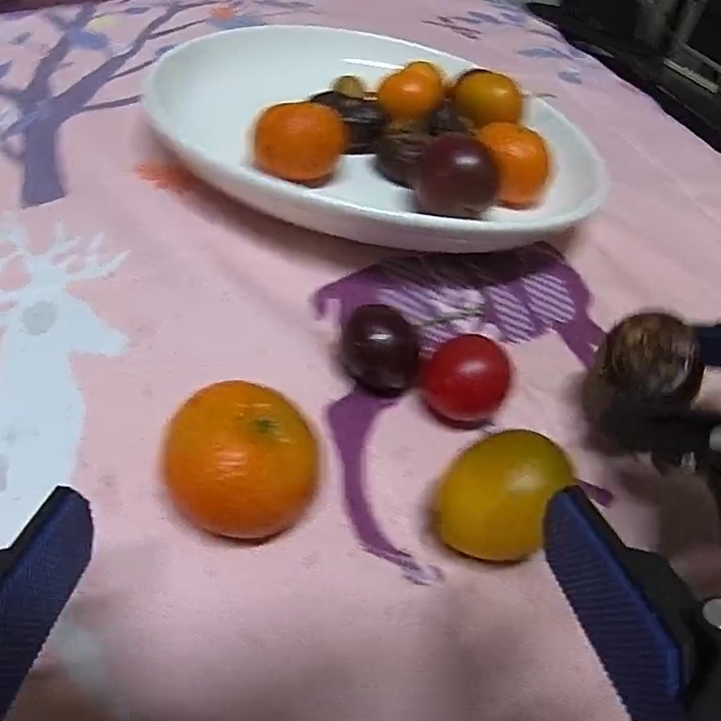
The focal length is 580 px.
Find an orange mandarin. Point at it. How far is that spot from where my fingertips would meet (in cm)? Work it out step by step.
Where the fingertips would meet: pixel (314, 487), depth ≈ 13.1 cm
Orange mandarin: pixel (242, 458), depth ≈ 13.5 cm
Forward = object depth - fingertip depth = 13.5 - 13.1 = 0.4 cm
Right of the fingertips ≈ -1.7 cm
Down from the fingertips ≈ -0.6 cm
Total distance = √(forward² + right² + down²) = √(0.4² + (-1.7)² + (-0.6)²) = 1.8 cm
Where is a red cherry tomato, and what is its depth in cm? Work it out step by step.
Pixel: (467, 378)
Edge pixels: (444, 422), (487, 337)
Size in pixels = √((487 - 444)² + (422 - 337)²) = 95 px
Real size ≈ 3.0 cm
Distance = focal length × real size / size in pixels = 580 × 3.0 / 95 = 18.3 cm
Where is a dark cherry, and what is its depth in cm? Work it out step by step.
Pixel: (378, 348)
Edge pixels: (380, 304), (380, 396)
Size in pixels = 396 - 304 = 92 px
Real size ≈ 3.0 cm
Distance = focal length × real size / size in pixels = 580 × 3.0 / 92 = 18.9 cm
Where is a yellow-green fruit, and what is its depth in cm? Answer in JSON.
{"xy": [503, 493], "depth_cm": 13.7}
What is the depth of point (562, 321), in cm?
23.3
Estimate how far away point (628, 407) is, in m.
0.161
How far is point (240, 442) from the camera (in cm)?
13.7
